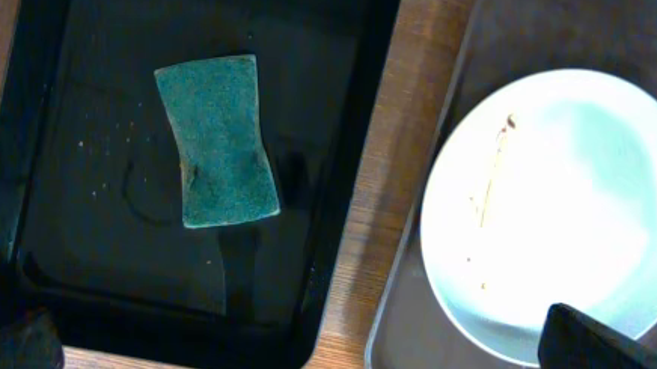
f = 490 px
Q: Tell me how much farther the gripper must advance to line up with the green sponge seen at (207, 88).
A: 18.2 cm
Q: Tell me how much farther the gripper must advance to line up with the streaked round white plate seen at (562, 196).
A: 20.8 cm
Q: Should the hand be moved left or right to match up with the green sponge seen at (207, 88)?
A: left
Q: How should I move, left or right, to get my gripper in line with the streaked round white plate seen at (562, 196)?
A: right
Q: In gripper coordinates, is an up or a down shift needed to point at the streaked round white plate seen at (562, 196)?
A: down
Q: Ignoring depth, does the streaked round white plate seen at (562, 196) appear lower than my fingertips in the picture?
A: no
